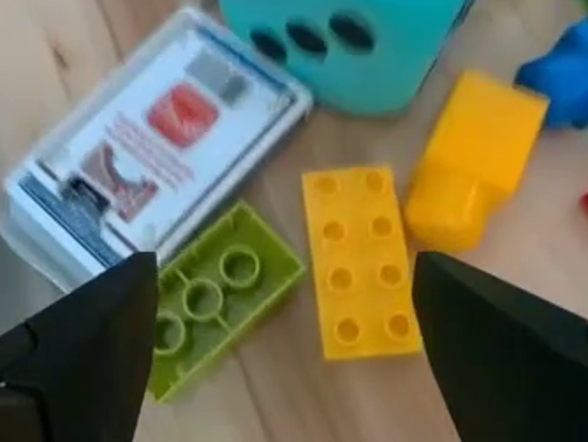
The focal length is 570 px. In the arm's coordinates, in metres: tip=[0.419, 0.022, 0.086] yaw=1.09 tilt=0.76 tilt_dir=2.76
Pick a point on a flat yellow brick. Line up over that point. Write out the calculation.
Flat yellow brick: at (354, 254)
Where the gripper would land: (300, 345)
Offset right in the image ≈ 0.020 m
Offset up in the image ≈ 0.027 m
Image right, in the arm's axes = (cos(yaw), sin(yaw)) = (cos(1.09), sin(1.09)) = (0.462, 0.887)
Image up, in the arm's axes = (-sin(yaw), cos(yaw)) = (-0.887, 0.462)
Move = offset right × image right + offset up × image up = 0.020 × (0.462, 0.887) + 0.027 × (-0.887, 0.462) = (-0.015, 0.030) m
Goal = tip + move = (0.419, 0.022) + (-0.015, 0.030) = (0.404, 0.052) m
Length of the move = √((-0.015)² + 0.030²) = 0.034 m
Lined up before moving (within 0.02 m)? 0.034 ≥ 0.02, so no
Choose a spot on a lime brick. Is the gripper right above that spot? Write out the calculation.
Lime brick: at (224, 291)
Where the gripper would land: (300, 345)
Offset right in the image ≈ -0.024 m
Offset up in the image ≈ 0.016 m
Image right, in the arm's axes = (cos(yaw), sin(yaw)) = (cos(1.09), sin(1.09)) = (0.462, 0.887)
Image up, in the arm's axes = (-sin(yaw), cos(yaw)) = (-0.887, 0.462)
Move = offset right × image right + offset up × image up = -0.024 × (0.462, 0.887) + 0.016 × (-0.887, 0.462) = (-0.025, -0.014) m
Goal = tip + move = (0.419, 0.022) + (-0.025, -0.014) = (0.394, 0.008) m
Length of the move = √((-0.025)² + (-0.014)²) = 0.029 m
Lined up (within 0.02 m)? 0.029 ≥ 0.02, so no
